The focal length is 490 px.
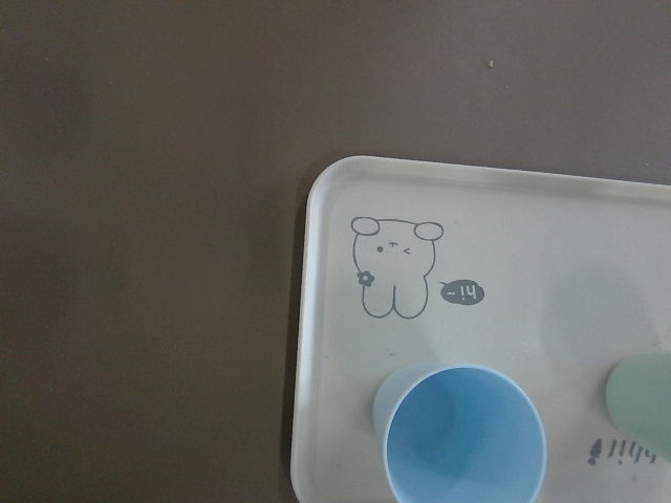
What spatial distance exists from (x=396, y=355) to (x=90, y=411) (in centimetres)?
18.4

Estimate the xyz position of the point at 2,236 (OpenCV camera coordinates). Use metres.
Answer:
(-0.198, -0.011, 0.288)

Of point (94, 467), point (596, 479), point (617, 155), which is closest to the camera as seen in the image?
point (94, 467)

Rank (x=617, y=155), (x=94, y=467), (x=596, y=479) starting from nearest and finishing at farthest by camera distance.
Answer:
(x=94, y=467)
(x=596, y=479)
(x=617, y=155)

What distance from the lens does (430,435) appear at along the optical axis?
0.298 meters

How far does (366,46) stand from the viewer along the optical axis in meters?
0.324

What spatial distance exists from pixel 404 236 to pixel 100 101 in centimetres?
20.8

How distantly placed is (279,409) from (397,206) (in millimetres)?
146

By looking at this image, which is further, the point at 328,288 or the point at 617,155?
the point at 617,155

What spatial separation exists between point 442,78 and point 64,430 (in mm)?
321

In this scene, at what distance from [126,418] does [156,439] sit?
22 millimetres

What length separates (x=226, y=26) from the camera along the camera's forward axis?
316mm

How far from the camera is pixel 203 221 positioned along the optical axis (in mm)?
301

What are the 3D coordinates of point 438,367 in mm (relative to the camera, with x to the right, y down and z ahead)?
(60, 66, 286)

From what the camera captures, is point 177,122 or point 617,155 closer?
point 177,122

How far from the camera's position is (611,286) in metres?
0.323

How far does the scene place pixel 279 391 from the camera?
296 mm

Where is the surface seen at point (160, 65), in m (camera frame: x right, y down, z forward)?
(-0.111, -0.120, 0.309)

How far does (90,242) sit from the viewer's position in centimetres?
29.3

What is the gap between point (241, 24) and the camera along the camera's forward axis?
317mm

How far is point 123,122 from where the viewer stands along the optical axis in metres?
0.303

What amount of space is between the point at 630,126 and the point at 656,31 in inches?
2.99
